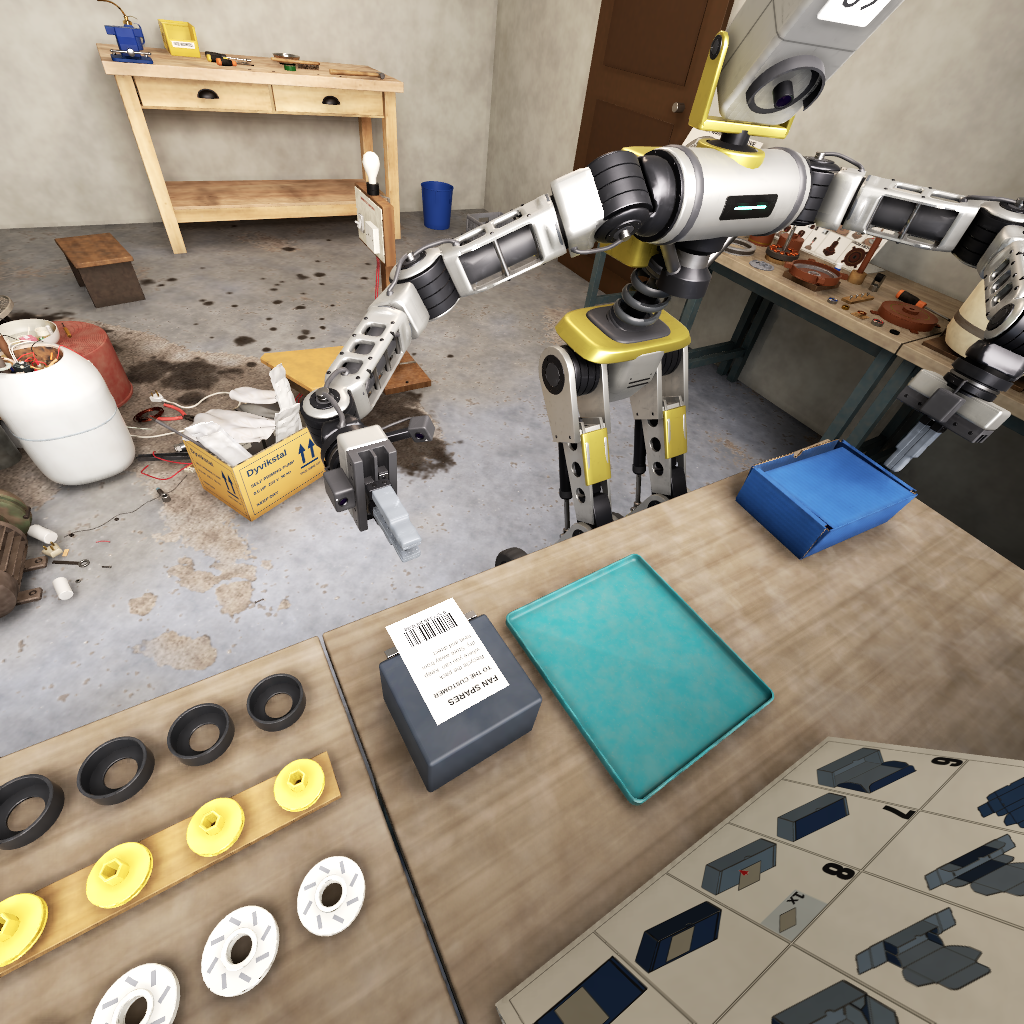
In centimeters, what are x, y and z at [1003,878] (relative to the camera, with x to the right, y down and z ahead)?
(30.5, 22.7, 31.8)

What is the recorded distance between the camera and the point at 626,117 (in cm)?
285.0

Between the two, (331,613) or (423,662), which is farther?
(331,613)

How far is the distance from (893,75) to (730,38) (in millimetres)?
1865

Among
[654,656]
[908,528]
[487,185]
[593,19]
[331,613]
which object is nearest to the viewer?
[654,656]

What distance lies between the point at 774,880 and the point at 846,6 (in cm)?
88.5

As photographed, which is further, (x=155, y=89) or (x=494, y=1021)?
(x=155, y=89)

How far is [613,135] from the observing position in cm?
296.2

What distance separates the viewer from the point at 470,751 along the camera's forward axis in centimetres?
46.3

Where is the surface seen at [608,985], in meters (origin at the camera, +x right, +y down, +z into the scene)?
(0.068, 0.331, 0.359)

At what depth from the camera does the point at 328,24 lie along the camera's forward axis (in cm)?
317.4

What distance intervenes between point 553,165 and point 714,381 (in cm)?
202.7

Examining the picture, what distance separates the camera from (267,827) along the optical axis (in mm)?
443

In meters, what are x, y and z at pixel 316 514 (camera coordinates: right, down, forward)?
(-0.667, 0.009, 1.748)

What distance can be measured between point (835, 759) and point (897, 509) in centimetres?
47.2

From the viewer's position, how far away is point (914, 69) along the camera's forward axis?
5.929ft

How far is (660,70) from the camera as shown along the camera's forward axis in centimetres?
259.3

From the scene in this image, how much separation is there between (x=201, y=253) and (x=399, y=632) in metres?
3.579

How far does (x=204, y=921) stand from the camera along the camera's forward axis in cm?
40.1

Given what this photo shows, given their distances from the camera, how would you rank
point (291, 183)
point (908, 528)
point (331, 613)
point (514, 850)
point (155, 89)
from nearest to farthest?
point (514, 850) → point (908, 528) → point (331, 613) → point (155, 89) → point (291, 183)

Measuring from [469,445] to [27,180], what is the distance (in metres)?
3.215

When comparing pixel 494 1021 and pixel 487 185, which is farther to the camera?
pixel 487 185

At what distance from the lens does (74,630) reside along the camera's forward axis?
1363 mm
